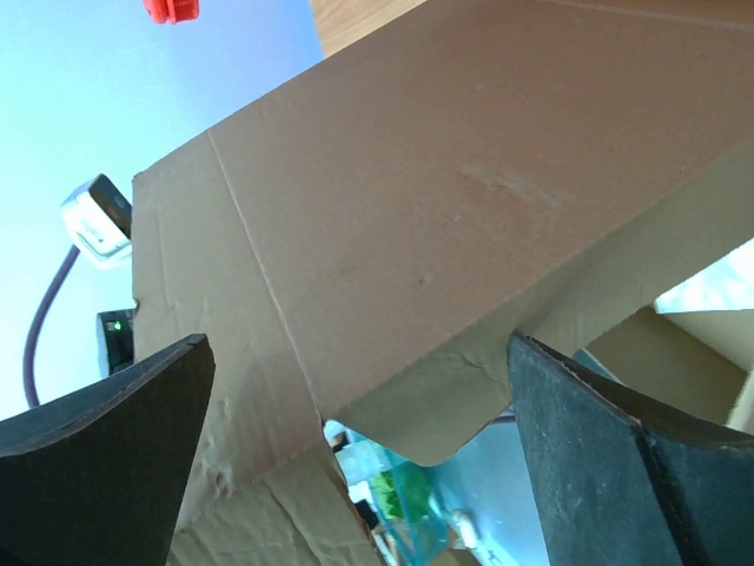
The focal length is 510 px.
What side-to-side motion aligns the claw with the cardboard at pixel [495, 176]? A rough figure will do.
Answer:
5 cm to the right.
How far does the TCP still need to travel forward to reach the level of the cardboard at pixel [495, 176]? A rough figure will do.
Answer:
5 cm.
